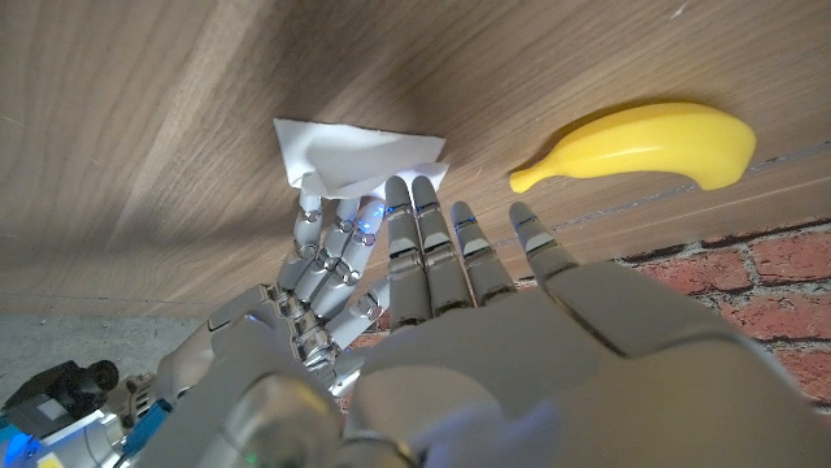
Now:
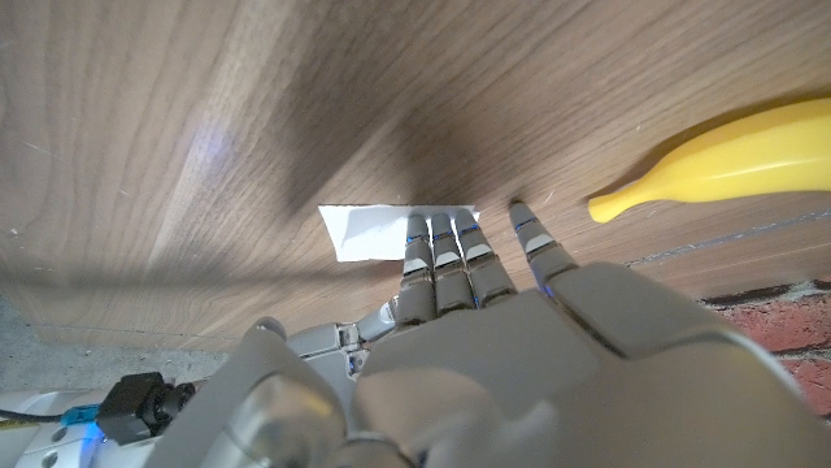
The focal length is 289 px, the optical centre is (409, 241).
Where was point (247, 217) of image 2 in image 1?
[216, 186]
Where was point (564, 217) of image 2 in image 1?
[494, 188]
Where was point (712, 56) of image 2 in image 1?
[580, 70]
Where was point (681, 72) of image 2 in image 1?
[561, 79]
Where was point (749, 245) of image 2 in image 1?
[639, 210]
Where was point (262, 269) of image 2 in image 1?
[231, 234]
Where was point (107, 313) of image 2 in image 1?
[67, 280]
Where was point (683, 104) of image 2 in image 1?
[567, 103]
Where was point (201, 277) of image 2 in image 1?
[170, 242]
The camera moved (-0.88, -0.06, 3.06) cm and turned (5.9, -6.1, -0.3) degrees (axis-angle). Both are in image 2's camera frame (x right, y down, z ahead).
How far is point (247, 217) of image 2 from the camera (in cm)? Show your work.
Same point in image 1: (216, 186)
Lens distortion: small
Corrected for the turn = (216, 186) rotated by (-5.9, 6.1, 0.3) degrees = (260, 218)
Shift in x = 260 − 247 = 13 px
Pixels from centre = 260 − 409 = -149 px
Depth = (focal length × move right − pixels from centre × move ahead) ÷ shift = (289 × (-0.88) − (-149) × 3.06) ÷ 13 = (-254.32 − (-455.94)) ÷ 13 = 201.62 ÷ 13 = 15.5 cm
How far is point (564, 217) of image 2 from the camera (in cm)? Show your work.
Same point in image 1: (494, 188)
Lens distortion: small
Corrected for the turn = (494, 188) rotated by (-5.9, 6.1, 0.3) degrees = (527, 217)
Shift in x = 527 − 564 = -37 px
Pixels from centre = 527 − 409 = 118 px
Depth = (focal length × move right − pixels from centre × move ahead) ÷ shift = (289 × (-0.88) − 118 × 3.06) ÷ (-37) = (-254.32 − 361.08) ÷ (-37) = -615.4 ÷ (-37) = 16.6 cm
